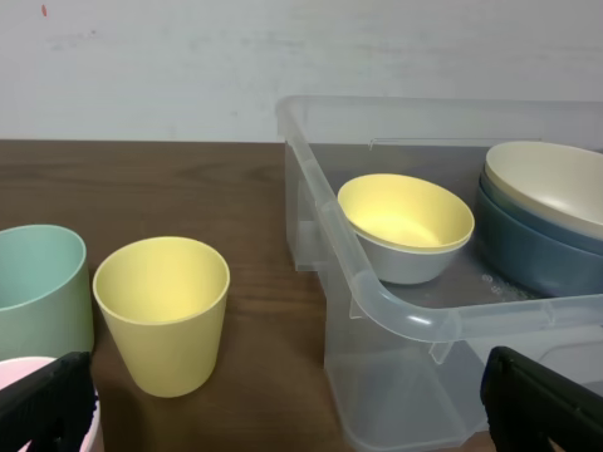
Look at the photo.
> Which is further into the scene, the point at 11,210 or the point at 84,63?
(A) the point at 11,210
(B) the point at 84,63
(B)
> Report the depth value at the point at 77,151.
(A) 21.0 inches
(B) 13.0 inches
(A)
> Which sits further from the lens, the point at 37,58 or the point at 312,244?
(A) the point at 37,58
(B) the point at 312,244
(A)
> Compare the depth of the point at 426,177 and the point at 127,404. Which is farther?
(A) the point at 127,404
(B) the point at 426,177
(B)
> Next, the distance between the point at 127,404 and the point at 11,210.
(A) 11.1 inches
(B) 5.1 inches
(A)
